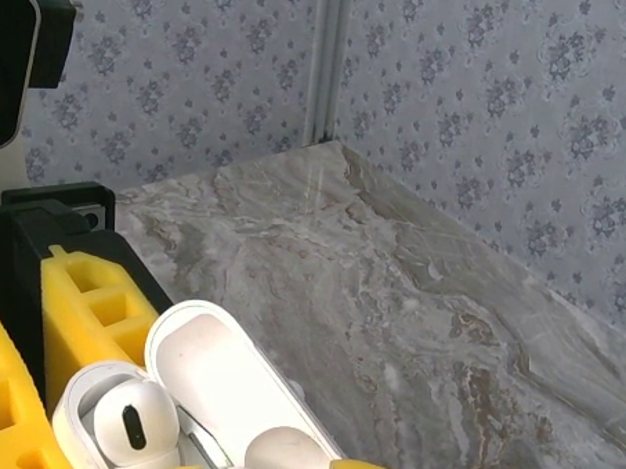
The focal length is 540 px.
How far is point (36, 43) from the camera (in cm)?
12.5
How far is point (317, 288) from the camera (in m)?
0.605
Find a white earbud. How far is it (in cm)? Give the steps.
Pixel: (134, 418)
Opposite edges: (102, 453), (175, 408)
Span in pixels = √((175 - 102)² + (453 - 408)²) = 86 px
Physical span ≈ 1.5 cm
Distance from the camera = focal length · physical span / span in pixels = 540 · 1.5 / 86 = 9.4 cm
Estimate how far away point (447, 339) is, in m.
0.552
